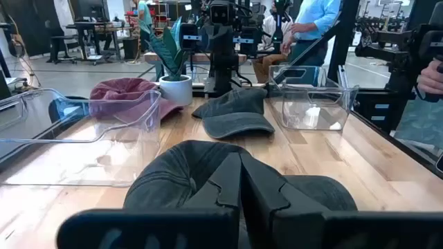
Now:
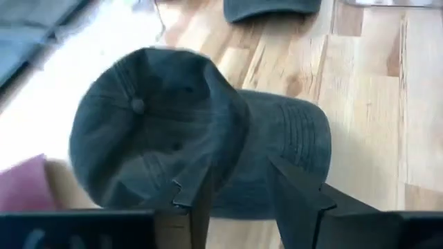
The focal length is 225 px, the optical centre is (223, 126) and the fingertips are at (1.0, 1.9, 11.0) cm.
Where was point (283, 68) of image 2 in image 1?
[273, 162]
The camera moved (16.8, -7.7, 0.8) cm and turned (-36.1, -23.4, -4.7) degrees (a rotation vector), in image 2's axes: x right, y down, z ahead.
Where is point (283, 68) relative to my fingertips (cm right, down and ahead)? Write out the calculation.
In image 1: (273, 162)
Lens distortion: small
With the camera's turn undone = (273, 162) rotated by (36.1, 23.4, 4.7) degrees = (405, 11)
Shift in x = 405 − 283 = 122 px
Pixels from centre = 405 − 223 = 182 px
Depth = (focal length × move right − pixels from centre × move ahead) / shift = (225 × 16.8 − 182 × 0.8) / 122 = (3780 − 145.6) / 122 = 3634.4 / 122 = 29.8 cm
Right of the camera = (x − centre x) × depth / focal length = (283 − 223) × 29.8 / 225 = 7.9 cm
Down from the camera = (y − centre y) × depth / focal length = (68 − 126) × 29.8 / 225 = -7.7 cm
From the fingertips = (right, down, depth) − fingertips = (7.9, -7.7, 29.8) − (1.0, 1.9, 11.0) = (6.9, -9.6, 18.8) cm
Would closing now pinch that exact spot? no
